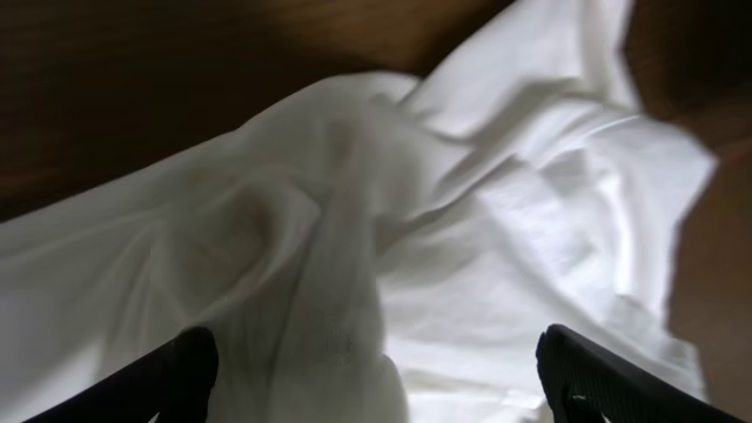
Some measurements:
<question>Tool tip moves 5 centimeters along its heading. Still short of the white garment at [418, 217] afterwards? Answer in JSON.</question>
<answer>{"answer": true}</answer>
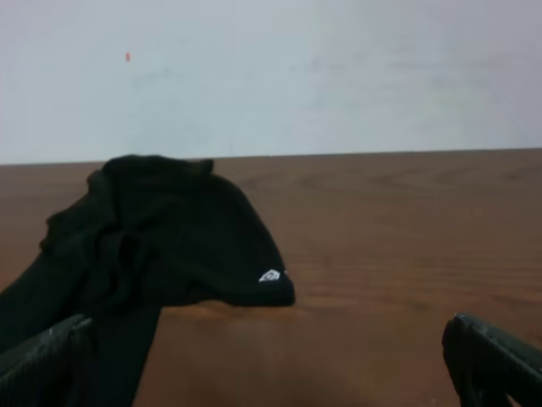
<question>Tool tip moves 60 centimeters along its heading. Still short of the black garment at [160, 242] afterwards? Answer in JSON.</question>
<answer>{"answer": false}</answer>
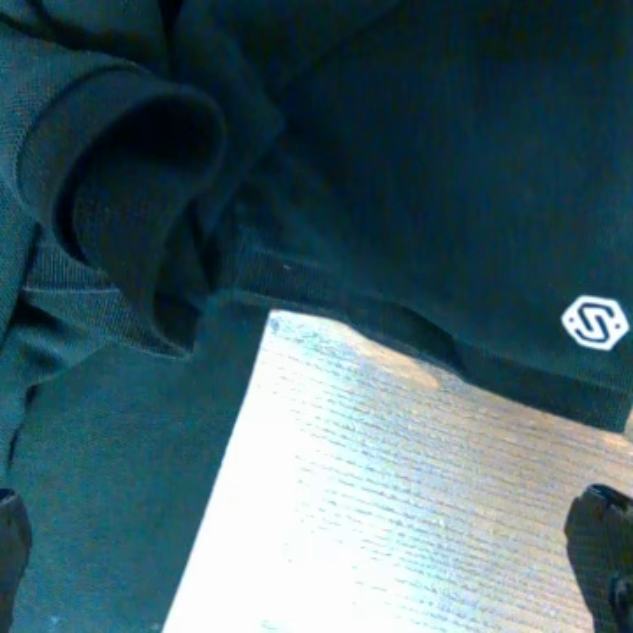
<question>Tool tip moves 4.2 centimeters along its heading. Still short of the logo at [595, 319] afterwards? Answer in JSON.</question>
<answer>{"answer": true}</answer>
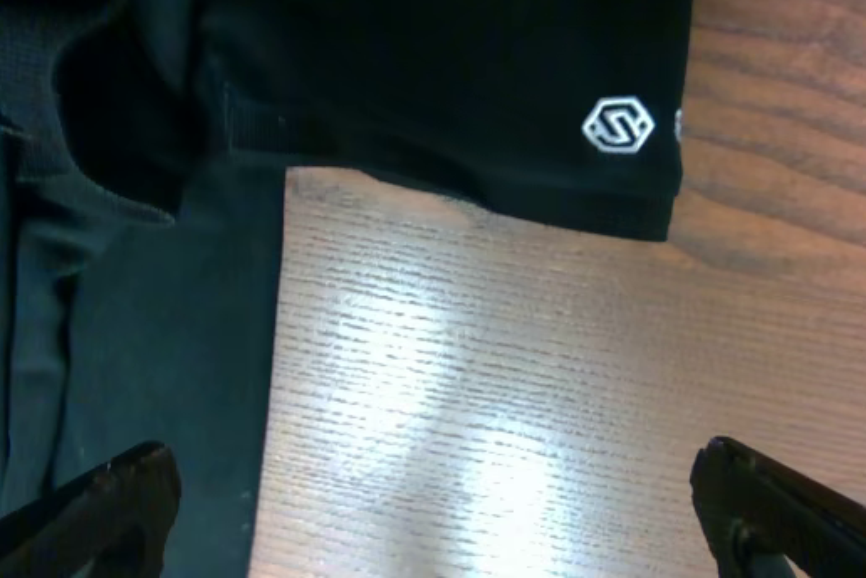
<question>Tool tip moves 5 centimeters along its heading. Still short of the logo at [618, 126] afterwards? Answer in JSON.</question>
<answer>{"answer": true}</answer>
